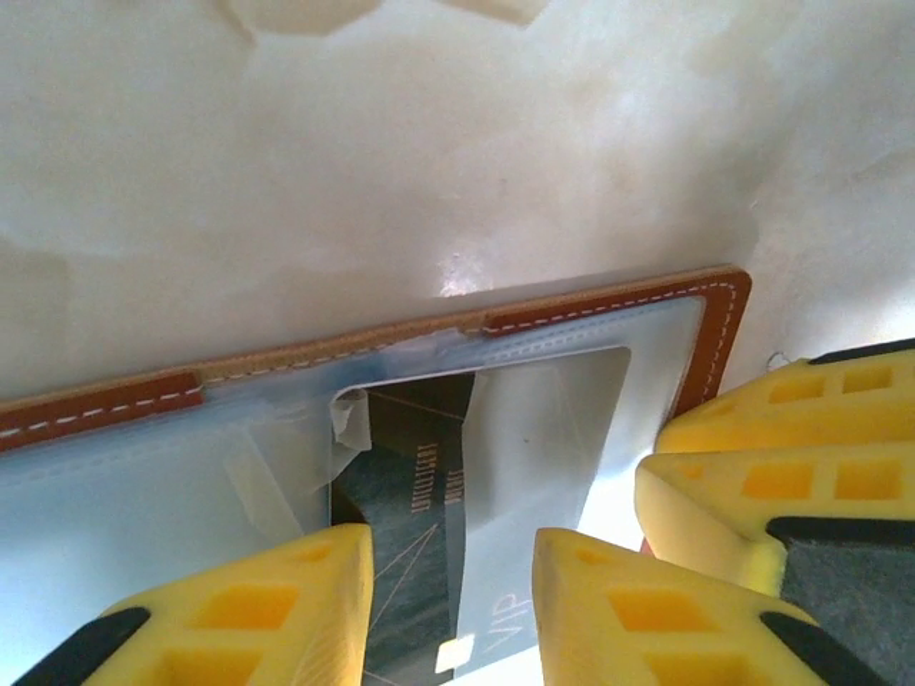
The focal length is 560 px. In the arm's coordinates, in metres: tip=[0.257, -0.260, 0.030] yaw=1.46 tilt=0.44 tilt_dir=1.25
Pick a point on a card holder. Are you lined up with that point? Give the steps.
Card holder: at (140, 482)
Spot straight below the gripper: (426, 505)
Error right in the image ≈ -0.042 m
Error up in the image ≈ 0.019 m
Image right, in the arm's axes = (cos(yaw), sin(yaw)) = (cos(1.46), sin(1.46)) = (0.111, 0.994)
Image up, in the arm's axes = (-sin(yaw), cos(yaw)) = (-0.994, 0.111)
Move = error right * image right + error up * image up = -0.042 * (0.111, 0.994) + 0.019 * (-0.994, 0.111) = (-0.024, -0.040) m
New position = tip + move = (0.257, -0.260) + (-0.024, -0.040) = (0.233, -0.300) m
Length of the move = sqrt((-0.024)^2 + (-0.040)^2) = 0.047 m
Lined up (within 0.02 m)? 0.047 >= 0.02, so no
